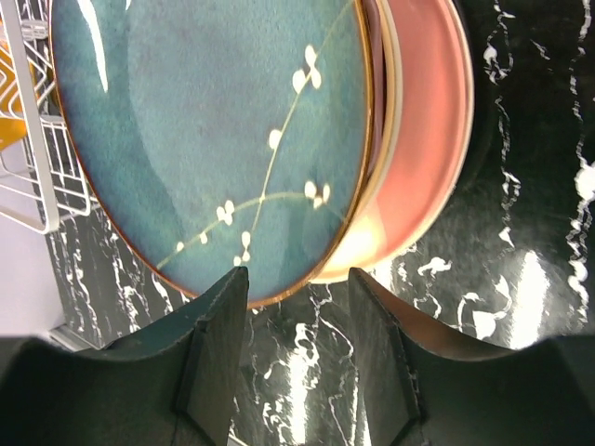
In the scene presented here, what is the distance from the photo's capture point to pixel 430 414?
0.060 metres

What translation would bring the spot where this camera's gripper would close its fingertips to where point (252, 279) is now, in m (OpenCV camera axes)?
(-0.024, 0.008, 0.042)

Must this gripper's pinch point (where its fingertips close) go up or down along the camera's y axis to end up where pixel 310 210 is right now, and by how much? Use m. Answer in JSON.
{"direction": "up", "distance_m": 0.027}

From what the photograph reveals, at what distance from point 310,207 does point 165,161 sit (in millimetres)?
111

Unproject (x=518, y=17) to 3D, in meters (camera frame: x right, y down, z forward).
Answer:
(0.113, -0.110, 0.188)

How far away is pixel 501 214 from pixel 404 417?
0.185m

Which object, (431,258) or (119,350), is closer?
(119,350)

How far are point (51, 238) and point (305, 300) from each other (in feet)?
1.676

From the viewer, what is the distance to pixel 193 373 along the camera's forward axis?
74 millimetres

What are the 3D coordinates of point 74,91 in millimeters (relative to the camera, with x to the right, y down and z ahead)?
(-141, -85, 225)

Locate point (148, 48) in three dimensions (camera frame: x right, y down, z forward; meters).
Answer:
(-0.084, -0.098, 0.199)

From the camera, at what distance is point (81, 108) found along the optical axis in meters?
0.228

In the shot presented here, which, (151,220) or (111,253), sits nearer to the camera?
(151,220)

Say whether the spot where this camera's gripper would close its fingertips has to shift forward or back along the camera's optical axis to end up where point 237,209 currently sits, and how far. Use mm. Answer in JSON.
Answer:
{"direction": "forward", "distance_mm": 49}

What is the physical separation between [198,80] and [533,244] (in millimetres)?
210

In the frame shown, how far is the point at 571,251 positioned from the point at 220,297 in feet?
0.657

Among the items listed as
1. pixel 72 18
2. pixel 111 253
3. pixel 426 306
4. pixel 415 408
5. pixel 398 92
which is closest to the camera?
pixel 415 408

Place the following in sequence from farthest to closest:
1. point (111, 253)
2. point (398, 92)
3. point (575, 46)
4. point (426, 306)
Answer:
point (111, 253)
point (426, 306)
point (575, 46)
point (398, 92)

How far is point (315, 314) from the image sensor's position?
1.057 ft

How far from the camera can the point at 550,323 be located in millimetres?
218

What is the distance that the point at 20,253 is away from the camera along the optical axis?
0.674 metres

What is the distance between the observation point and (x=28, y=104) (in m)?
0.276

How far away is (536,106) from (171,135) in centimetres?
20.4

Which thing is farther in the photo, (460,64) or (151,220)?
(151,220)

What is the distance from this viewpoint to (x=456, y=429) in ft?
0.179

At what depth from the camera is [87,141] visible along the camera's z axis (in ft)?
0.771

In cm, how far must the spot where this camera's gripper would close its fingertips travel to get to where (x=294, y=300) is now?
18.9
